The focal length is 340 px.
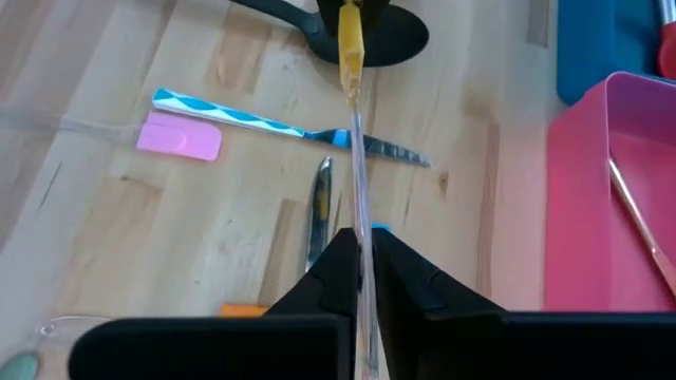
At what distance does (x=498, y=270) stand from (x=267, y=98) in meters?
0.23

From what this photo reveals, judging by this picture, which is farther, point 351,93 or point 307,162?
point 307,162

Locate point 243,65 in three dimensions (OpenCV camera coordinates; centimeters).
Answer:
(-7.9, -10.3, 29.0)

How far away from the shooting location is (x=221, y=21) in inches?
11.71

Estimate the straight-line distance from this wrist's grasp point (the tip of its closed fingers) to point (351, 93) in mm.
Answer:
70

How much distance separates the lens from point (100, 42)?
10.94 inches

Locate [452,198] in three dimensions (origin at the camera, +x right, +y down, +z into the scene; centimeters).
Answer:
(9.7, 0.9, 28.6)

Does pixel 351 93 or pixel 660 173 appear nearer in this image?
pixel 351 93

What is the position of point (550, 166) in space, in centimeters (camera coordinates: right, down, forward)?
(18.9, -1.9, 30.1)

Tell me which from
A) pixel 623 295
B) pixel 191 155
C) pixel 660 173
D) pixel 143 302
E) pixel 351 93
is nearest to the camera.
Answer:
pixel 351 93

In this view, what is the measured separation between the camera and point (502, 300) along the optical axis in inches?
10.64

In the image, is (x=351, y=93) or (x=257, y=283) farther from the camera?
(x=257, y=283)

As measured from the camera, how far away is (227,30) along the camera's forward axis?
0.971 ft

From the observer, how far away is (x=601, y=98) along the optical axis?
25.4cm

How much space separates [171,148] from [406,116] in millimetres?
193

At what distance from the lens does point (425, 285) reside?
6.9cm

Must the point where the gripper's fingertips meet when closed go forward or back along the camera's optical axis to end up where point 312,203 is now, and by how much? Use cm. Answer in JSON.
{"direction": "forward", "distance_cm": 16.0}

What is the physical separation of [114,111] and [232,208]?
0.397ft

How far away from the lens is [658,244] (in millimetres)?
299

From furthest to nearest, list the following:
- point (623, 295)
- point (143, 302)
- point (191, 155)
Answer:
point (623, 295) > point (191, 155) > point (143, 302)

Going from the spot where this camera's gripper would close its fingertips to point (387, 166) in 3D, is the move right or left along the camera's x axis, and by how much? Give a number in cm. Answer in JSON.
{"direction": "right", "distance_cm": 3.1}

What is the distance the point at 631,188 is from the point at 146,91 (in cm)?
43.0

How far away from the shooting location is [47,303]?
0.748ft

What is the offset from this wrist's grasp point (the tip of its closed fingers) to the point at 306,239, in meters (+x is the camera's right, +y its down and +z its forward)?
(-0.033, 0.020, 0.153)

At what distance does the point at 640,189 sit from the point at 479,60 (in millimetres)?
189

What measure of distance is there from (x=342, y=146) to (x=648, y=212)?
0.28m

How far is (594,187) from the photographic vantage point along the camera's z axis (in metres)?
0.24
